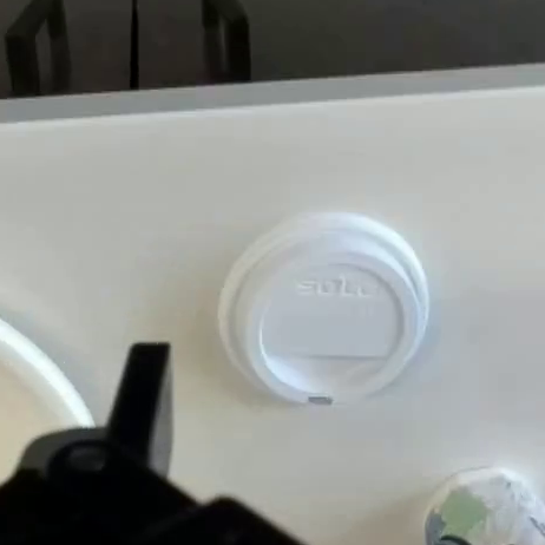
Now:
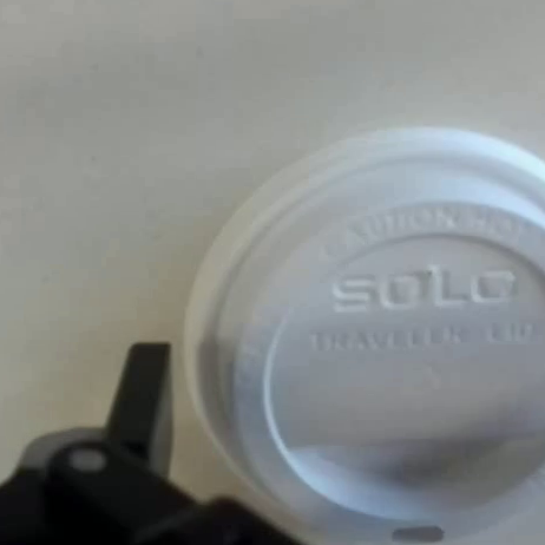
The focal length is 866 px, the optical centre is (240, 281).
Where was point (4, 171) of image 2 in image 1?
[151, 212]
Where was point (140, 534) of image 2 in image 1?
on the gripper
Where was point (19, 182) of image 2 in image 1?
[157, 218]
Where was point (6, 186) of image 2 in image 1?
[151, 219]
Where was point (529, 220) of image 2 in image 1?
[386, 262]
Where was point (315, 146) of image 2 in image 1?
[295, 217]
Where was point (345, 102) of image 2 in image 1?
[311, 199]
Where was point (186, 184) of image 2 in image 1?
[234, 227]
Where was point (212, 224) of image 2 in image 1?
[243, 247]
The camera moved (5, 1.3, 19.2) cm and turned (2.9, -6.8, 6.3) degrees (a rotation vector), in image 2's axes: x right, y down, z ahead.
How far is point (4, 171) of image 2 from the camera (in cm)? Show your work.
Match in image 1: (151, 212)
Lens distortion: small
With the camera's turn undone = (151, 212) rotated by (-2.9, 6.8, -6.3) degrees = (249, 261)
Disparity in x = 249 - 4 = 245 px
Pixels from centre = 249 - 240 = 9 px
Depth = (focal length * move right - pixels from centre * move ahead) / disparity = (866 * 5 - 9 * 19.2) / 245 = (4330 - 172.8) / 245 = 4157.2 / 245 = 17.0 cm
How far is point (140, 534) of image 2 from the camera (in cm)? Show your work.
Match in image 1: it moves with the camera, so can't triangulate
Estimated depth: about 9.4 cm
